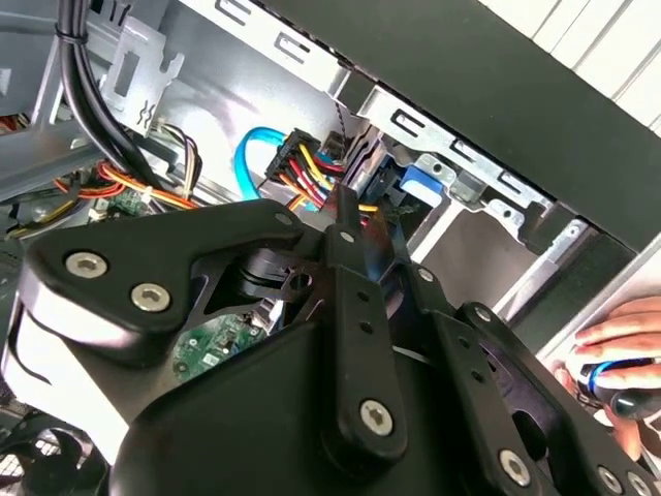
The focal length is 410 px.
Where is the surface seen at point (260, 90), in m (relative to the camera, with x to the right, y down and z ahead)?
(-0.051, -0.115, 0.303)

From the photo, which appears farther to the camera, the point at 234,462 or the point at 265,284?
the point at 265,284

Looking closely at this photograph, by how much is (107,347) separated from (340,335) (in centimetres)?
4.0

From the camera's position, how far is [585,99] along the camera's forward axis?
13.5 centimetres

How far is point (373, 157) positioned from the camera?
187mm

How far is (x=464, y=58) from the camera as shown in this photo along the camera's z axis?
0.132m

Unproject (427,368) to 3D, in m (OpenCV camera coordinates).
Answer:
(0.022, 0.027, 0.091)

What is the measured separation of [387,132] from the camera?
0.148m

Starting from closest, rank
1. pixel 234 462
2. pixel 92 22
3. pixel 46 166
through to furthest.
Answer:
pixel 234 462 → pixel 46 166 → pixel 92 22

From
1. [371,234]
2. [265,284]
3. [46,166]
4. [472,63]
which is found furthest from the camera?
[46,166]

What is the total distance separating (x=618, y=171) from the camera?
5.68 inches

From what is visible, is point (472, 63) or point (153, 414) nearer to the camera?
point (153, 414)

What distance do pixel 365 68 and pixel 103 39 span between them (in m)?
0.239

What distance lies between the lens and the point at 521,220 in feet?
0.550

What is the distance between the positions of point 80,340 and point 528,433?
0.323 ft

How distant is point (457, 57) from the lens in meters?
0.132

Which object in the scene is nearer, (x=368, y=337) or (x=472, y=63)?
(x=368, y=337)

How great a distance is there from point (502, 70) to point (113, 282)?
130 mm

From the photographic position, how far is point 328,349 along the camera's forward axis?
3.06 inches

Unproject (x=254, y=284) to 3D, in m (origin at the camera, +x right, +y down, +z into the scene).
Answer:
(-0.020, 0.011, 0.111)

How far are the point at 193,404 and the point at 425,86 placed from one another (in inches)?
4.71

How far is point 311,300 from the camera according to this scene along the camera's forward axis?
0.102m

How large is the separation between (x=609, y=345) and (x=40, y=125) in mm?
447
